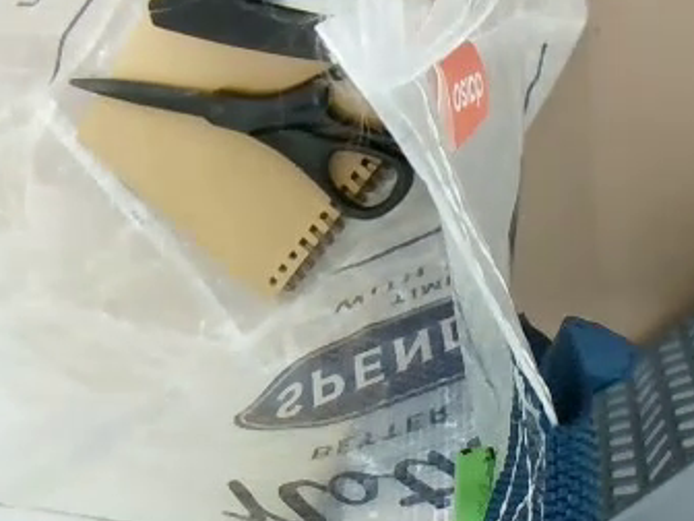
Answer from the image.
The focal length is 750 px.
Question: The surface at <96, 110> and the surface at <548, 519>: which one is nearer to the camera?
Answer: The surface at <548, 519>.

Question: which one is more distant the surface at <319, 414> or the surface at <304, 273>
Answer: The surface at <304, 273>.

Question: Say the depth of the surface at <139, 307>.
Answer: 42.3 cm.

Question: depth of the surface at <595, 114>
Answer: 33.1 cm.

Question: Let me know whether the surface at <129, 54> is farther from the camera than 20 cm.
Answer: Yes.

